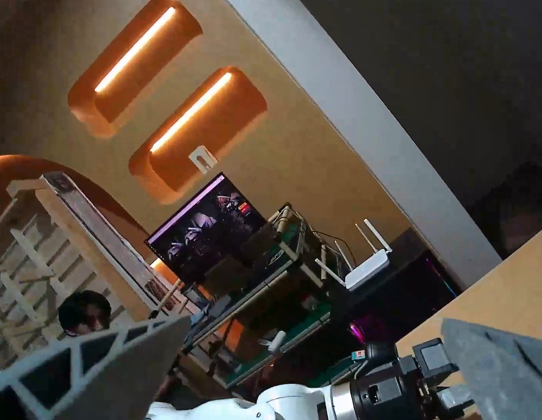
- I'd like the distance from the camera to the spot at (258, 246). Answer in a sentence.
- The spot at (258, 246) sits about 202 centimetres away.
- Depth reading at the spot at (437, 113)? Answer in a sentence.
- That's 214 centimetres.
- what depth is the spot at (45, 232) at
Answer in a sentence.
- It's about 223 centimetres away.
- Measure the spot at (203, 288) to the spot at (305, 218), straight line. Answer in a sentence.
- It's about 71 centimetres.
- Between the spot at (166, 288) and the spot at (45, 232), what's the distance? Tell me briefly.
- About 79 centimetres apart.
